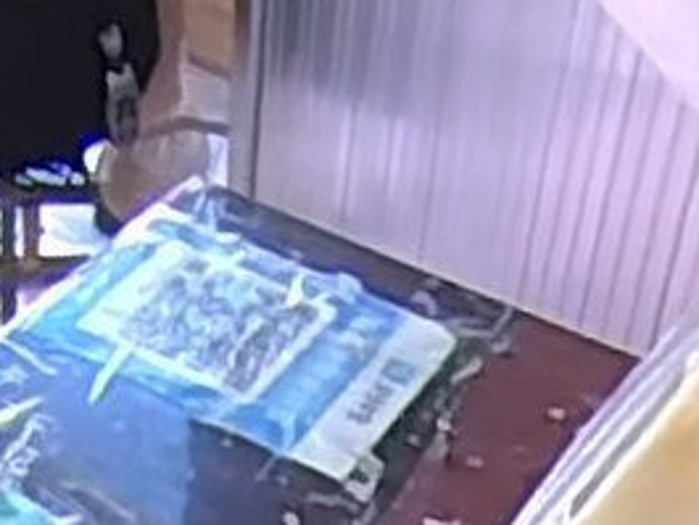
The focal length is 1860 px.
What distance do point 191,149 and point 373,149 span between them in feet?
0.890

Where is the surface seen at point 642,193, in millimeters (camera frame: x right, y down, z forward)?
(324, -76, 2087)

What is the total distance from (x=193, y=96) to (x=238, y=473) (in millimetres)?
1307

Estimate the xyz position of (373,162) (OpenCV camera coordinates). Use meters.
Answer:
(0.026, -0.109, 2.037)

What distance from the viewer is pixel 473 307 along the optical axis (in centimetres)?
98.3

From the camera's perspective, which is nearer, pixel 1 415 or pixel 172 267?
pixel 1 415

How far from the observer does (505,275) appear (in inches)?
85.33

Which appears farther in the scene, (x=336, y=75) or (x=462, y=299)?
(x=336, y=75)

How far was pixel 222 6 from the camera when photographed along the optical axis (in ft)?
6.805

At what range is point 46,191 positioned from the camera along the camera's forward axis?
1859 millimetres

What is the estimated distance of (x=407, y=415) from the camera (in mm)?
927

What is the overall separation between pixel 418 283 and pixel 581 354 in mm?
93

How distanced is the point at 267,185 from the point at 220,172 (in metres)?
0.086

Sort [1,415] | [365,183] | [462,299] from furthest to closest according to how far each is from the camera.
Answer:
[365,183]
[462,299]
[1,415]

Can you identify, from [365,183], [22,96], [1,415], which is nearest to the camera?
[1,415]

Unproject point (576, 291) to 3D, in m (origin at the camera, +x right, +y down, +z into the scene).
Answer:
(0.263, 0.034, 2.178)

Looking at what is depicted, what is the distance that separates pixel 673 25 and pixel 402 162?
37.68 inches

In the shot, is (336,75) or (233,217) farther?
(336,75)

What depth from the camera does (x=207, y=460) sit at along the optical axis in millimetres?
880

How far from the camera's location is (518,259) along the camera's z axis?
215.2cm

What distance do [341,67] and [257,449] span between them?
42.87 inches

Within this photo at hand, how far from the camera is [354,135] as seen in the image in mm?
2017

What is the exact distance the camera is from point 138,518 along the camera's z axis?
0.847m
